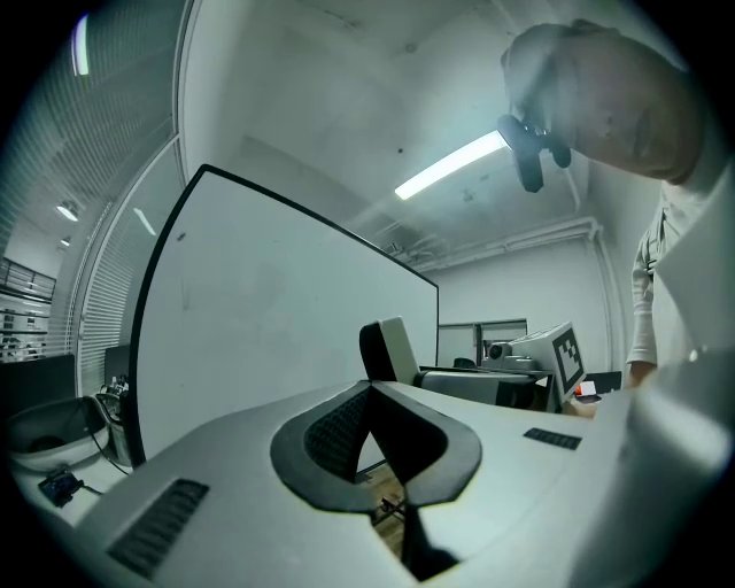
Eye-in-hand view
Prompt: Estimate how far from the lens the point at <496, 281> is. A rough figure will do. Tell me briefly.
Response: Around 2.4 meters.

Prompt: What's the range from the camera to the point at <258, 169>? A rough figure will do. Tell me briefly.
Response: That's 1.9 meters.

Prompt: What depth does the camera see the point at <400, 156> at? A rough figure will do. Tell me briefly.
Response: About 2.0 meters from the camera.

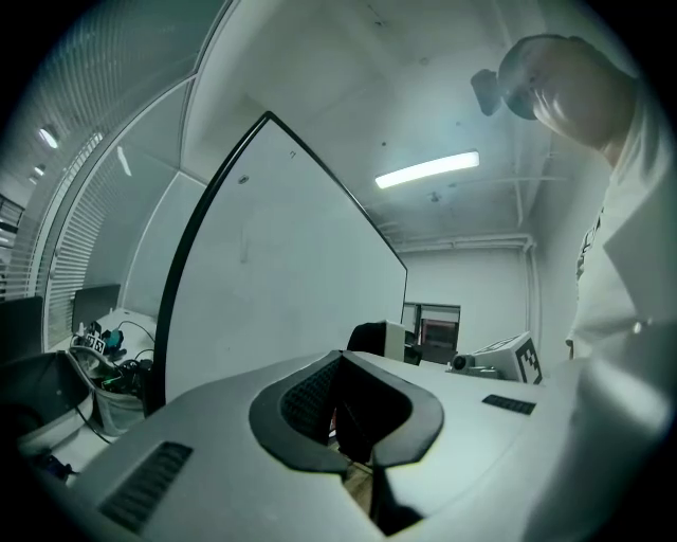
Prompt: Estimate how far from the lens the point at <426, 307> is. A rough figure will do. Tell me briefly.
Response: Around 2.9 meters.

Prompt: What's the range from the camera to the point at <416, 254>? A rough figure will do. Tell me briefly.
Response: That's 3.1 meters.

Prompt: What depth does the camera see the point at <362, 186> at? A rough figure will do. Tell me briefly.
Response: About 2.9 meters from the camera.

